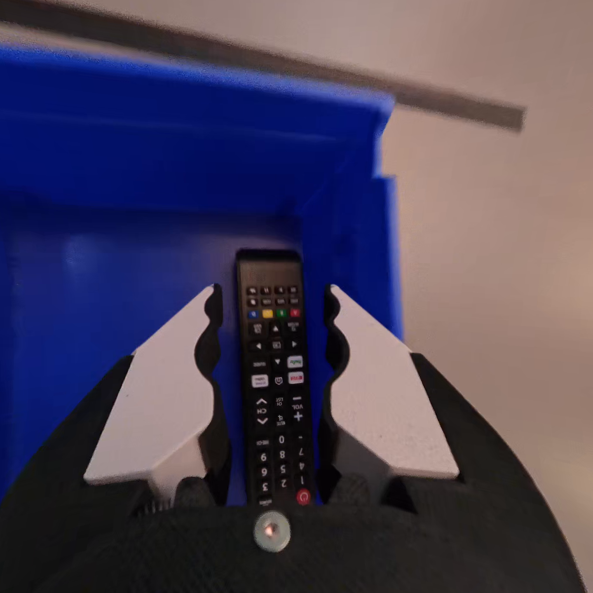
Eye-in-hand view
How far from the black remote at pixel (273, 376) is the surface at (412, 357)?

~115 mm

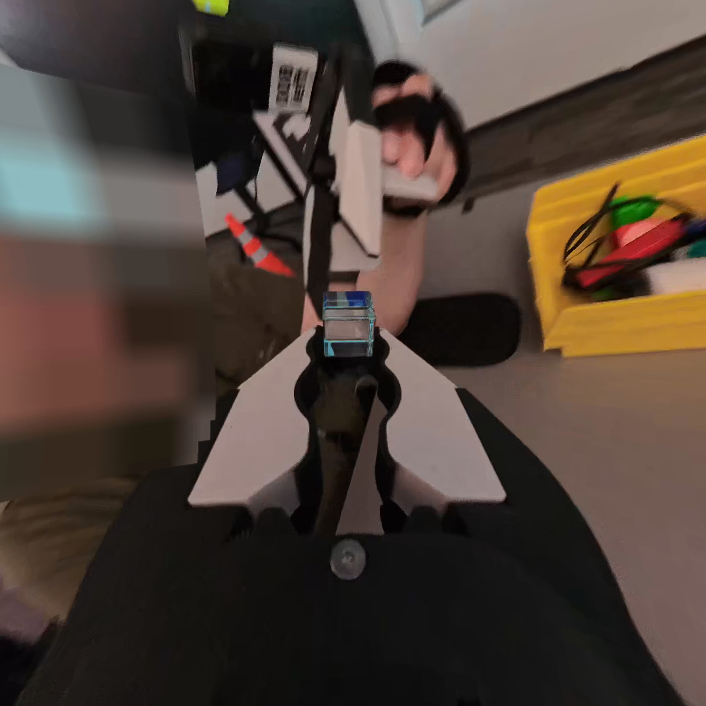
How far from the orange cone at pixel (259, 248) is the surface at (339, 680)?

~1898 mm

